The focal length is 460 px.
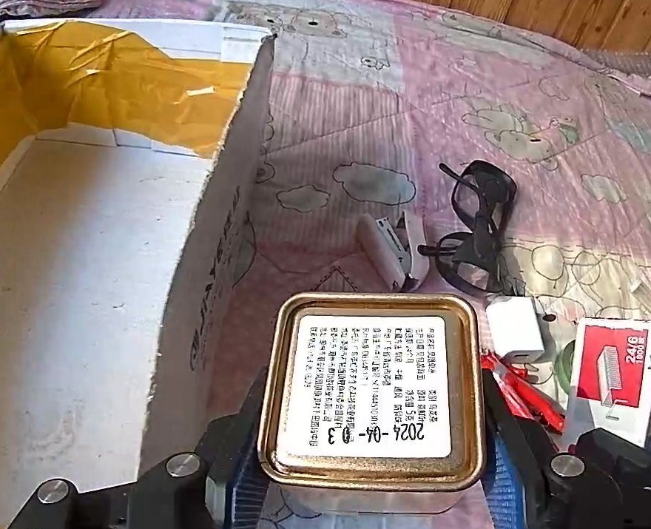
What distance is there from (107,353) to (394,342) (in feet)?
0.711

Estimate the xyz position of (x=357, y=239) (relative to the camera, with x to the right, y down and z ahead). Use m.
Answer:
(0.023, -0.018, 0.331)

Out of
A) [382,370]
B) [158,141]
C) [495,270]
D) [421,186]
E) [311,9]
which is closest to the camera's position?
[382,370]

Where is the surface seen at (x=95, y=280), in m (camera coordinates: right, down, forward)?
(-0.156, 0.011, 0.279)

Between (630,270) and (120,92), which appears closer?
(120,92)

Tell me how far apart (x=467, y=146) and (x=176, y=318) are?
0.353 m

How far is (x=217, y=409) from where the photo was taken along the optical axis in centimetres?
24.5

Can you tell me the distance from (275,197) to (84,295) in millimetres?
159

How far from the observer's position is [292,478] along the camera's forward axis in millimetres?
85

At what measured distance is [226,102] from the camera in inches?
12.17

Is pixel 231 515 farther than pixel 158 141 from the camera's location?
No

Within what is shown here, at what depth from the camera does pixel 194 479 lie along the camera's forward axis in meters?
0.075

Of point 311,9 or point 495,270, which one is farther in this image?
point 311,9

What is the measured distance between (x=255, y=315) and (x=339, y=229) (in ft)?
0.307

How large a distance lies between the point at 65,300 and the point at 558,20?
2.473ft

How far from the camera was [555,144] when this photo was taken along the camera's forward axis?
1.469 ft

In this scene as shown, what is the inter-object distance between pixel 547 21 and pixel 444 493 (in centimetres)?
74.4

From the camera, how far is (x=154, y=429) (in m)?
0.126

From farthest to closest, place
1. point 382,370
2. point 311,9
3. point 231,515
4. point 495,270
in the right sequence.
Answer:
point 311,9
point 495,270
point 382,370
point 231,515

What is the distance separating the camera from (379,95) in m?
0.446

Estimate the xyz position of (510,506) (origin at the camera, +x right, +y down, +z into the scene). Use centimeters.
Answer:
(3.3, 4.4, 6.9)

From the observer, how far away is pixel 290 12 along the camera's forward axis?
53.7 cm

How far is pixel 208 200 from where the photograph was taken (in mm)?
177
